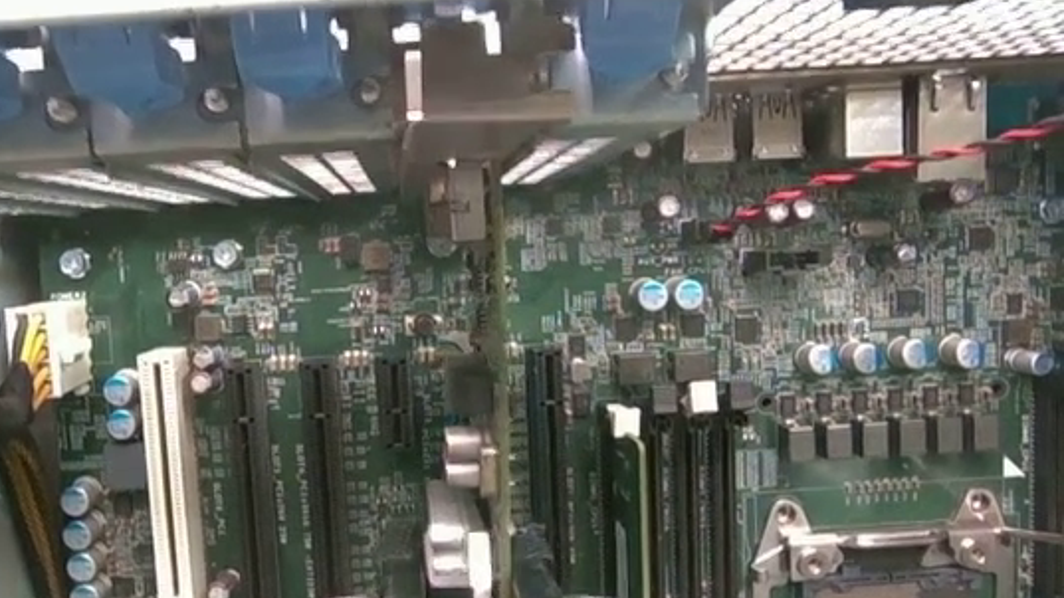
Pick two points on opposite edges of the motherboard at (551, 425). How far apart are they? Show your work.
True span ≈ 27.8 cm
Edge pixels: (58, 412), (1038, 438)
Span in the image = √((1038 - 58)² + (438 - 412)²) = 980 px
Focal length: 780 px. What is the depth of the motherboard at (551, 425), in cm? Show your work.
Distance from the camera = focal length · true span / span in the image = 780 · 27.8 / 980 = 22.1 cm
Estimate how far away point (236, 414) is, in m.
0.209
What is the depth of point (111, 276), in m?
0.214
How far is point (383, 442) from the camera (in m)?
0.216
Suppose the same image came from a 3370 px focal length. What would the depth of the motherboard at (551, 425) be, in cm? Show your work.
Distance from the camera = focal length · true span / span in the image = 3370 · 27.8 / 980 = 95.6 cm
